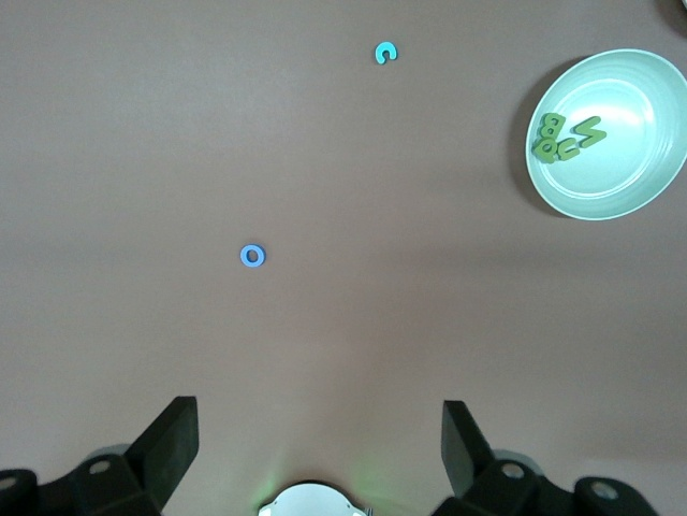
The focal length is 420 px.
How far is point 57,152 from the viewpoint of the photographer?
54.5 centimetres

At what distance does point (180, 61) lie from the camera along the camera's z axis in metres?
0.508

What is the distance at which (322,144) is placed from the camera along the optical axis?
53.5 centimetres

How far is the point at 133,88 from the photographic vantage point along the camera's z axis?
1.703 feet

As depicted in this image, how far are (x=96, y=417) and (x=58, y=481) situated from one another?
2.265ft

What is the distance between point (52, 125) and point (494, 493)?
2.125 feet

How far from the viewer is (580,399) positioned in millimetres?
639

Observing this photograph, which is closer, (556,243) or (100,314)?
(556,243)

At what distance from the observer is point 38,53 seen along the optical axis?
1.673ft

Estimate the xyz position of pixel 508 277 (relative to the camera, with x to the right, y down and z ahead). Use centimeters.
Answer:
(22.6, 2.1, 58.2)

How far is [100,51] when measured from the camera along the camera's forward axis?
1.664 feet

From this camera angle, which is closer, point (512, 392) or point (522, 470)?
point (522, 470)

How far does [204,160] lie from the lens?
544mm

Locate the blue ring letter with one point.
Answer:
(252, 256)

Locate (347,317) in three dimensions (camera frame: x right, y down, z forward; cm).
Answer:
(0.1, 8.0, 60.7)

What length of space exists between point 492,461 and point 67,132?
2.059 ft

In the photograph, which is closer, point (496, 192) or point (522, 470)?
point (522, 470)

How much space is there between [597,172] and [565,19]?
0.612 feet
